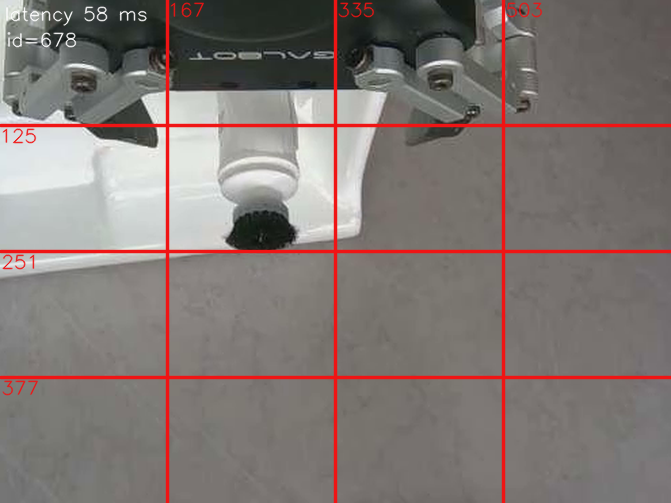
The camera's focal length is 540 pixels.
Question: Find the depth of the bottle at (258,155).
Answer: About 23.9 cm

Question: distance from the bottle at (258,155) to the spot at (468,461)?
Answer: About 31.8 cm

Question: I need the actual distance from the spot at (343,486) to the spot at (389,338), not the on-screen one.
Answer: About 12.4 cm

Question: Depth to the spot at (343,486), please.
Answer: About 41.4 cm

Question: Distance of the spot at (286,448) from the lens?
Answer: About 41.9 cm

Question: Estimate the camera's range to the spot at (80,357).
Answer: About 42.8 cm

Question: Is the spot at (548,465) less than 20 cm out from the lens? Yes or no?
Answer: No

